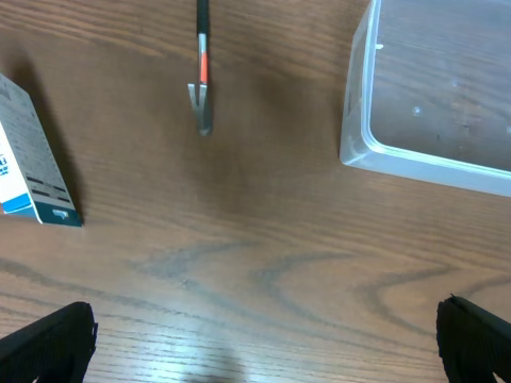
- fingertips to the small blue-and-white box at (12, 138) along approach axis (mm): 189
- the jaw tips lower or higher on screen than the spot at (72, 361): higher
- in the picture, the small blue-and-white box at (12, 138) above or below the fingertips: above
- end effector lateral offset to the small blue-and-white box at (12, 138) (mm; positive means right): -201
